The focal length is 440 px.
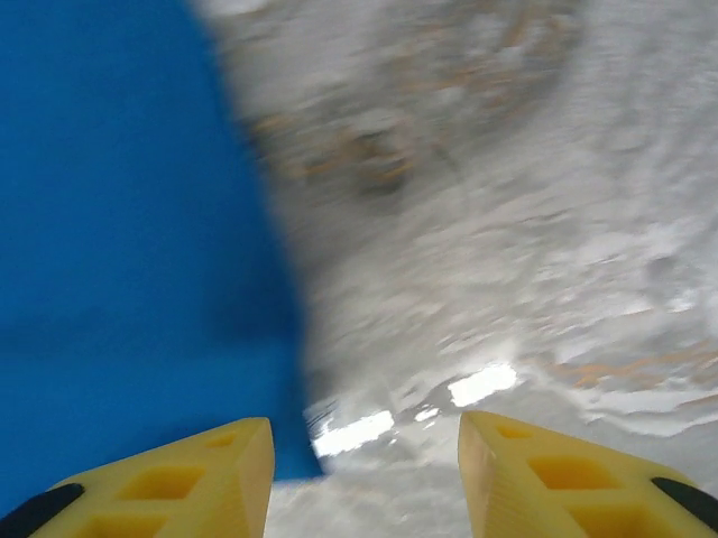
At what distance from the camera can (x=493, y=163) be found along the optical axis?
0.13 m

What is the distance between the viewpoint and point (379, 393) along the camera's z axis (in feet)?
0.47

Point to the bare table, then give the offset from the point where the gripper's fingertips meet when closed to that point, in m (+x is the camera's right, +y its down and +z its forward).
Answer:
(505,224), offset (0.043, -0.049, 0.040)

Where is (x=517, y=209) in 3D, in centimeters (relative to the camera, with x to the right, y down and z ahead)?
(4.8, -1.8, 13.2)

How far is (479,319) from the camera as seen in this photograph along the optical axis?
13.8cm

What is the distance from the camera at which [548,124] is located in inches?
5.03

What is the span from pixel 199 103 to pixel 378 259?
69 mm

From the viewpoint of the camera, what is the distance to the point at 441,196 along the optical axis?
131 millimetres

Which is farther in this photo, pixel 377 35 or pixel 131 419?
pixel 131 419

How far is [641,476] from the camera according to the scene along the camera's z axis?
0.06 meters

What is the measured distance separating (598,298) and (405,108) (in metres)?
0.08

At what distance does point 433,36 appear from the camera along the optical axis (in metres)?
0.12

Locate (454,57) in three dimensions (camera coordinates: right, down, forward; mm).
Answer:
(27, -60, 124)

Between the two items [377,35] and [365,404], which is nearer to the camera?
[377,35]

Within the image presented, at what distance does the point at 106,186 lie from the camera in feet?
0.42

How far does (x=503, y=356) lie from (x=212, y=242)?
3.86 inches

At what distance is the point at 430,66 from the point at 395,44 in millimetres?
12
